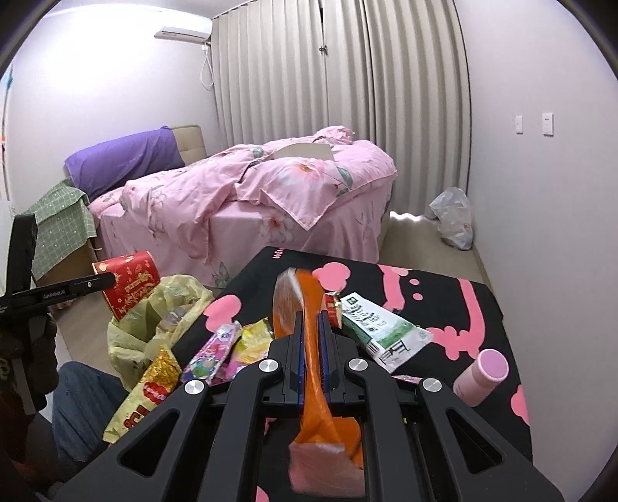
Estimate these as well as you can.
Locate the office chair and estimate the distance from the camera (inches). not found
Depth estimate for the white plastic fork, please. not in view
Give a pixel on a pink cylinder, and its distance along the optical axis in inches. column 483, row 375, 7.5 in
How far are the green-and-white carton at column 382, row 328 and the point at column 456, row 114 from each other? 85.4 in
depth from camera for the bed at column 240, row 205 25.7 in
